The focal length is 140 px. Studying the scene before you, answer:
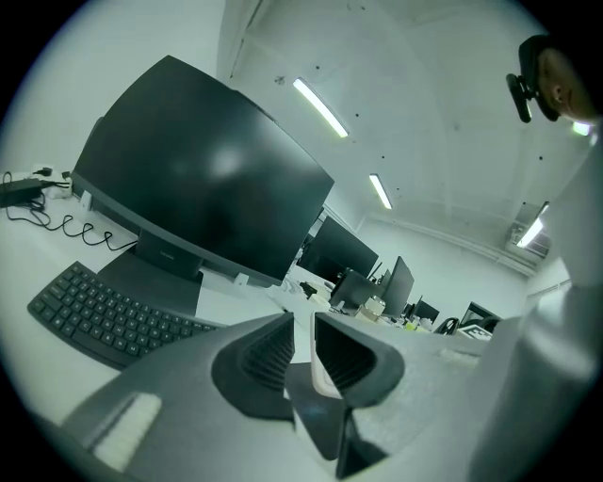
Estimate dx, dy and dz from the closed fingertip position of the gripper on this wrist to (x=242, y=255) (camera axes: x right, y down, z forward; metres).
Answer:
(-0.133, -0.026, 0.170)

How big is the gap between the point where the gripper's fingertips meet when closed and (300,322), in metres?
0.398

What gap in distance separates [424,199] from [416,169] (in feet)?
2.725

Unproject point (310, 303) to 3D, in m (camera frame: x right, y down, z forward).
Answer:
(0.024, 0.202, 0.448)

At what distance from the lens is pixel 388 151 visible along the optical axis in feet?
7.309

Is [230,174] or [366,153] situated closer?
[230,174]

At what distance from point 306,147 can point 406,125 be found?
2.116 metres

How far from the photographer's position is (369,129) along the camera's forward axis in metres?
2.037

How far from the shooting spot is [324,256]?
2.934ft

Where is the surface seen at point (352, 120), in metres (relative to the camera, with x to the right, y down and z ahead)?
(0.899, -2.231, 2.033)

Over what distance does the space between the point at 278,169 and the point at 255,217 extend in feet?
0.375

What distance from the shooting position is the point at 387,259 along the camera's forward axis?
3187 mm

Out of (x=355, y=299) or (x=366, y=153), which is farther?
(x=366, y=153)

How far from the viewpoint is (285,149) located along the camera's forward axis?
28.0 centimetres

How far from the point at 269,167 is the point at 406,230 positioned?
401.4cm

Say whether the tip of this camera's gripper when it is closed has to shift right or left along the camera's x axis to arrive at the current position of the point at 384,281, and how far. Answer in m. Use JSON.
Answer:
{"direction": "right", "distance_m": 0.907}

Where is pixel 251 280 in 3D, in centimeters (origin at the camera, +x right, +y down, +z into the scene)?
(-18.5, 13.3, 47.9)

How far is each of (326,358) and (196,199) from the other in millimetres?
289

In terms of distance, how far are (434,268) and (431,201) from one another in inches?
59.68

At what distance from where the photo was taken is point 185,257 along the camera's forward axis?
283 mm

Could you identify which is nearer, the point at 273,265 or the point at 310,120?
the point at 273,265

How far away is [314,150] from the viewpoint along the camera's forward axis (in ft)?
9.831

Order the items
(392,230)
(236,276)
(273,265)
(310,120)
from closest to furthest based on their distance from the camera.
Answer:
(273,265)
(236,276)
(310,120)
(392,230)

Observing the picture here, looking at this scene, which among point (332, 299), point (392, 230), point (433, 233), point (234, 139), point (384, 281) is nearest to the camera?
point (234, 139)

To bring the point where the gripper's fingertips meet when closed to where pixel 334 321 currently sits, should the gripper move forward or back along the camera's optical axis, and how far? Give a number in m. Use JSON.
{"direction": "back", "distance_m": 0.023}

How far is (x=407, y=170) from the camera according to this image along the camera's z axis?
2.338m

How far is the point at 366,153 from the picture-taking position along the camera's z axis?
2.559 meters
